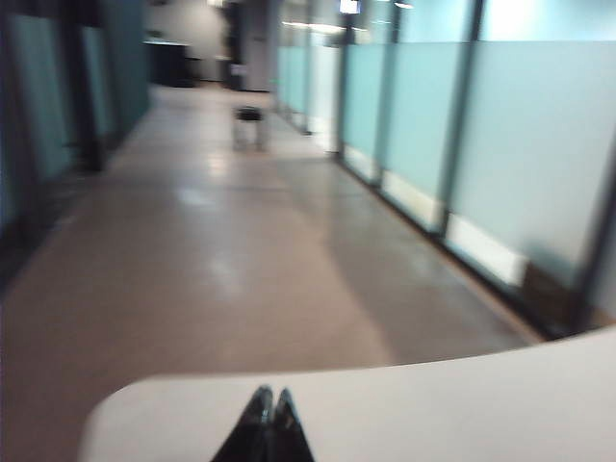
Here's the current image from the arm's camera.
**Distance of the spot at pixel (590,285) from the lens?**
Roughly 172.5cm.

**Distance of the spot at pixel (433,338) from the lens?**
Roughly 187.5cm.

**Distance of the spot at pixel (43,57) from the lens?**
Roughly 292.4cm.

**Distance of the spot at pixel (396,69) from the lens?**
Roughly 352.3cm.

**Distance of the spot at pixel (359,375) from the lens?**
Roughly 45.8cm.

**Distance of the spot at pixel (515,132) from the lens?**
Roughly 214.0cm.

